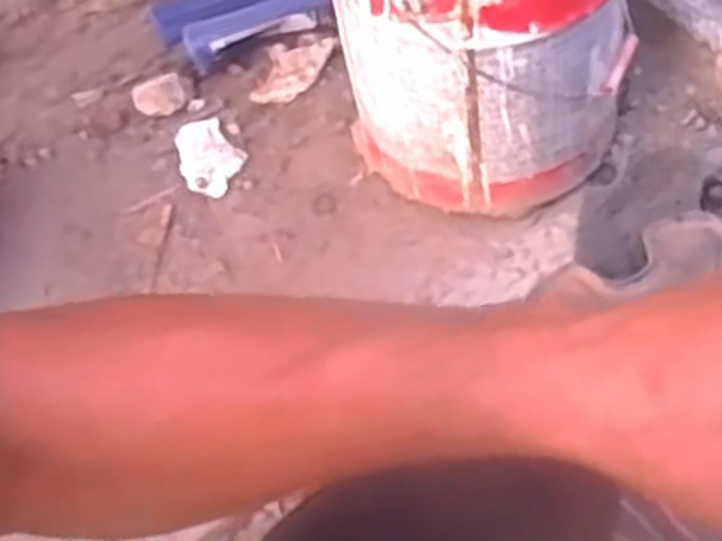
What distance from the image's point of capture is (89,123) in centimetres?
127.1

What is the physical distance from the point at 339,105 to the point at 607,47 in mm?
367

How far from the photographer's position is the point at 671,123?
1.108 metres

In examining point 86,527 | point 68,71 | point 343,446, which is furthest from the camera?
point 68,71

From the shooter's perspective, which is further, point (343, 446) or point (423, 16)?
point (423, 16)

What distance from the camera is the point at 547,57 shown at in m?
0.882

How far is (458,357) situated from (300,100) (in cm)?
93.7

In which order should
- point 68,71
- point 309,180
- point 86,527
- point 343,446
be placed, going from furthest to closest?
1. point 68,71
2. point 309,180
3. point 86,527
4. point 343,446

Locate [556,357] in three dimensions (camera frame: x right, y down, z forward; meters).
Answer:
(0.060, 0.026, 0.316)

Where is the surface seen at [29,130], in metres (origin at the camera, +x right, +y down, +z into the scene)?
(-0.381, -0.168, 1.277)

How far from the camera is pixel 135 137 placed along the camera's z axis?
1.239 m

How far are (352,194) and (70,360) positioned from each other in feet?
2.489

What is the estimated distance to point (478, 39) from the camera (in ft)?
2.792

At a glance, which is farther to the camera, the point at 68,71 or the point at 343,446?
the point at 68,71

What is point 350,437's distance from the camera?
1.147 feet

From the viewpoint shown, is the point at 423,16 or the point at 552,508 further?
the point at 423,16

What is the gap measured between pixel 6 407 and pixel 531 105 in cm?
63.6

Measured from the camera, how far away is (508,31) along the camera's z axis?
84.3cm

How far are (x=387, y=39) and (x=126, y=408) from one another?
0.580 m

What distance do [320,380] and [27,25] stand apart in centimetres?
104.1

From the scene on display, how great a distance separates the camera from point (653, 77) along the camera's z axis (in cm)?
114.7

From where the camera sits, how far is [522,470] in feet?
2.168

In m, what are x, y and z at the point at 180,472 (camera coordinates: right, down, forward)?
(-0.059, 0.067, 0.377)
